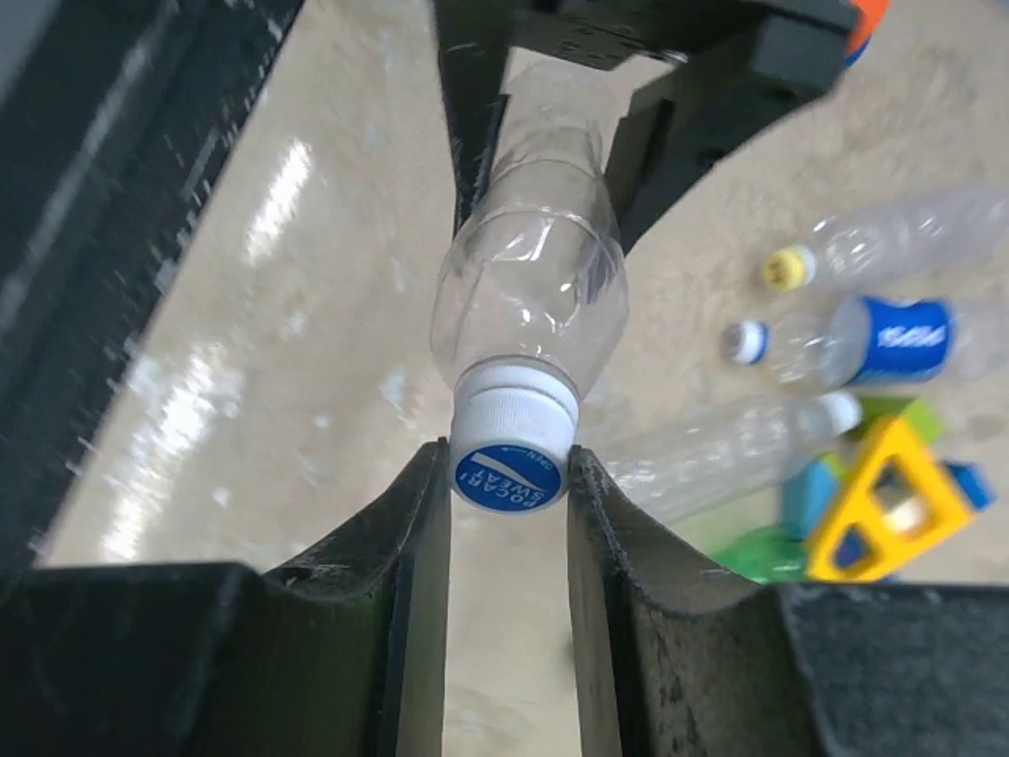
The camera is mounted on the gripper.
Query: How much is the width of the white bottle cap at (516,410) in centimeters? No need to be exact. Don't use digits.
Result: three centimetres
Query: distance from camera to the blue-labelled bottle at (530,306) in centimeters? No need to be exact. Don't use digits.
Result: sixteen centimetres
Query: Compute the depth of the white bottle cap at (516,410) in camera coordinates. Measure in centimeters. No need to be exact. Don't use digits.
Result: fourteen centimetres
